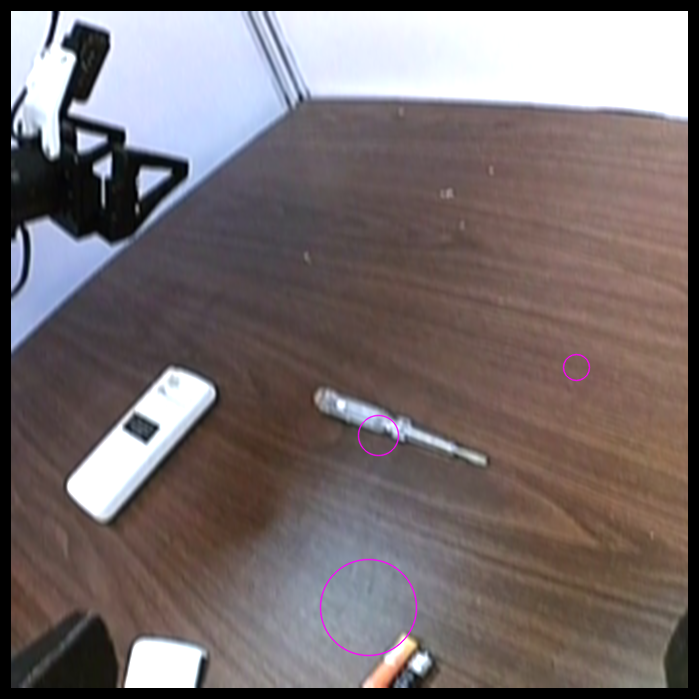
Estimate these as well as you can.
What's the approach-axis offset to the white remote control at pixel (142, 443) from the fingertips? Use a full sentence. To be level with the white remote control at pixel (142, 443), the gripper must still advance 31.1 cm.
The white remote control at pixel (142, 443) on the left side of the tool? yes
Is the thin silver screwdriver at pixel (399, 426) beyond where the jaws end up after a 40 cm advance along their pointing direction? no
